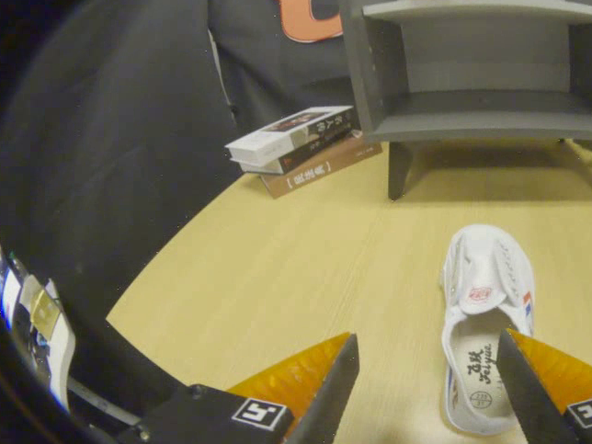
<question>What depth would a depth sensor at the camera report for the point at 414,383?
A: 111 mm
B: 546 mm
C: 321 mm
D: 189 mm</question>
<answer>D</answer>
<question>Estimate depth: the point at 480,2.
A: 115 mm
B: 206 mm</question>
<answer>B</answer>
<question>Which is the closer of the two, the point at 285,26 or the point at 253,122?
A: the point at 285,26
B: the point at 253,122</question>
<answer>A</answer>
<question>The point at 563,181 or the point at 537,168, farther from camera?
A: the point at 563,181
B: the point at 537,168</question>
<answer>B</answer>
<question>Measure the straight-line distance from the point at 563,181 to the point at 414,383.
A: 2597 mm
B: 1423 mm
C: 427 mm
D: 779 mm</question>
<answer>C</answer>
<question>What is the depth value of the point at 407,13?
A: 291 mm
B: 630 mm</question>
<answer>A</answer>
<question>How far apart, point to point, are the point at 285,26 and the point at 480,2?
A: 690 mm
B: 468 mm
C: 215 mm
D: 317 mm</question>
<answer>A</answer>
